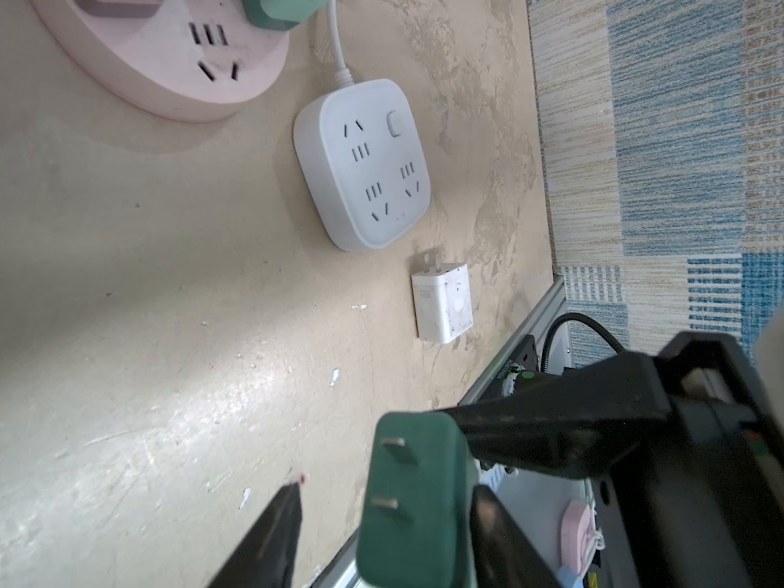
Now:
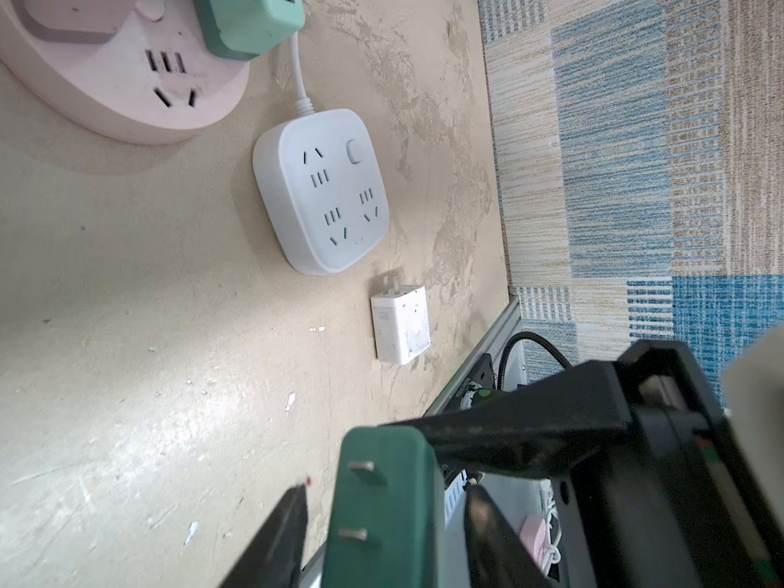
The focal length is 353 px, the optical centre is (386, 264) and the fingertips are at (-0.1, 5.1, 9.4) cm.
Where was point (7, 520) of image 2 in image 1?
[83, 477]
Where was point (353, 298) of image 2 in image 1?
[394, 276]
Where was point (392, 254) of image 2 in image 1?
[432, 231]
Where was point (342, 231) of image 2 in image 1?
[384, 207]
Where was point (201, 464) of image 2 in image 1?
[252, 434]
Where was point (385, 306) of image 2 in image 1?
[426, 284]
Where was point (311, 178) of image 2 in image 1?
[352, 152]
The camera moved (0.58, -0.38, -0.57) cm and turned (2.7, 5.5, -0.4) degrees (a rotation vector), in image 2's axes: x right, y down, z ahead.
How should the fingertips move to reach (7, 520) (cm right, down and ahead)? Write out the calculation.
In image 1: (83, 477)
Lens distortion: small
Corrected for the turn = (83, 477) rotated by (-2.7, -5.5, 0.4) degrees = (5, 520)
Disparity in x = 5 - 7 = -2 px, too small to triangulate
Depth by eye ≈ 13.2 cm
Right of the camera ≈ -14.2 cm
Down from the camera ≈ 9.1 cm
From the fingertips = (right, down, depth) - fingertips = (-14.2, 9.1, 13.2) - (-0.1, 5.1, 9.4) = (-14.1, 4.0, 3.8) cm
Would the fingertips close on that exact spot? no
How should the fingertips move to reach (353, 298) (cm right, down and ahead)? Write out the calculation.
In image 1: (394, 276)
Lens distortion: small
Corrected for the turn = (394, 276) rotated by (-2.7, -5.5, 0.4) degrees = (360, 293)
Disparity in x = 360 - 353 = 7 px, too small to triangulate
Depth by eye ≈ 29.8 cm
Right of the camera ≈ -2.8 cm
Down from the camera ≈ 2.7 cm
From the fingertips = (right, down, depth) - fingertips = (-2.8, 2.7, 29.8) - (-0.1, 5.1, 9.4) = (-2.7, -2.4, 20.4) cm
Would the fingertips close on that exact spot? no
